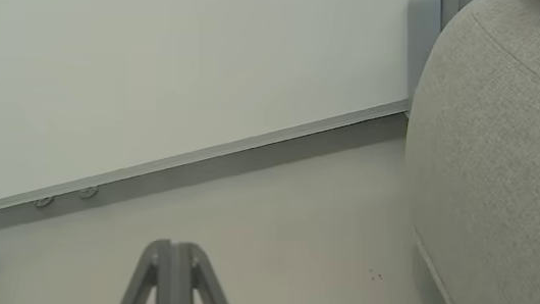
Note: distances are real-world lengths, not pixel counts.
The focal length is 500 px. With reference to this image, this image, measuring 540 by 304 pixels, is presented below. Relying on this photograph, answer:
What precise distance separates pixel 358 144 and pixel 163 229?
34.0 centimetres

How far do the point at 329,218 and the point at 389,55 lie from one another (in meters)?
0.240

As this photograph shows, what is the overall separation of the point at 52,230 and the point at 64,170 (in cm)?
12.2

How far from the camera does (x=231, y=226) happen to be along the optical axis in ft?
2.490

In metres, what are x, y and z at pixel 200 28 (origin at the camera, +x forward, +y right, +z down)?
(0.699, -0.096, -0.168)

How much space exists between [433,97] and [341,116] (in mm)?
351

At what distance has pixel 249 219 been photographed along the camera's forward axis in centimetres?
76.4

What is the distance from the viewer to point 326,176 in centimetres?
81.1

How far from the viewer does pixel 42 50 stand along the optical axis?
673 millimetres

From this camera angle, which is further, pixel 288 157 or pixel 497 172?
pixel 288 157

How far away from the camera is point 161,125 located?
77.1cm

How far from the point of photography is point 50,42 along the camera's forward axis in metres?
0.670

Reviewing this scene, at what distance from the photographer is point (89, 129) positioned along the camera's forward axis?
75.2cm

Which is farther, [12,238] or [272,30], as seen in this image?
[12,238]

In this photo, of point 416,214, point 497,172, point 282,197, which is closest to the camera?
point 497,172

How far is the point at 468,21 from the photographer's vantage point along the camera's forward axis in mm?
449

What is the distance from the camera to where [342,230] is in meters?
0.717

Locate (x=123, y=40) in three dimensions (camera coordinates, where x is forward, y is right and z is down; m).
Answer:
(0.687, -0.200, -0.155)

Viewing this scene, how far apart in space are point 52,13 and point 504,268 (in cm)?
59.2

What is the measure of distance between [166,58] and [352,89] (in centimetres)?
27.3

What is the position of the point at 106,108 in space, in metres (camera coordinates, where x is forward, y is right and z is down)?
(0.740, -0.245, -0.068)

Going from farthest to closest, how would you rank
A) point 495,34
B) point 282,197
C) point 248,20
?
point 282,197, point 248,20, point 495,34

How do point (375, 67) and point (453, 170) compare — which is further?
point (375, 67)
